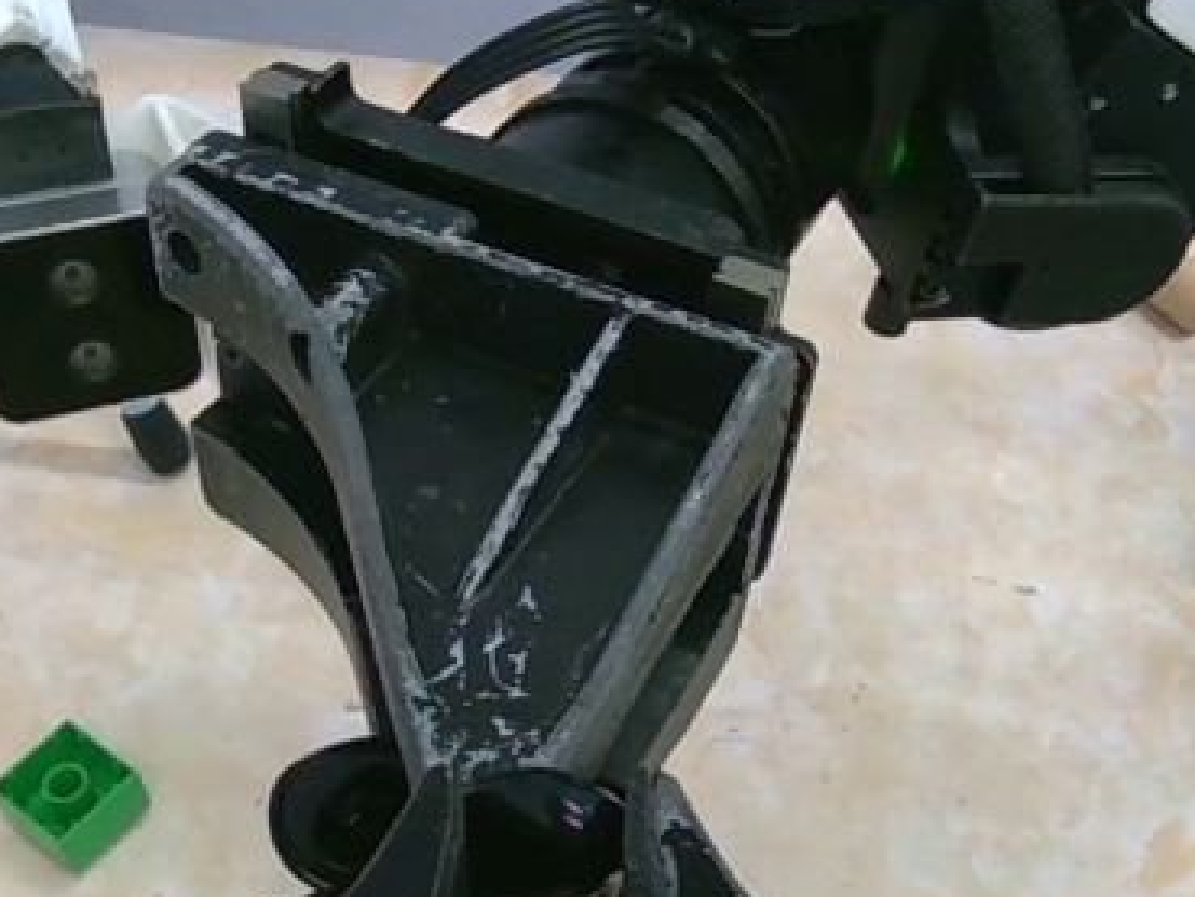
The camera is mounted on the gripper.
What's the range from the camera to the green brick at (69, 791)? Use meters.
0.424 meters, roughly.
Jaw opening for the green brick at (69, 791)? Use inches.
Just about 1.5 inches.
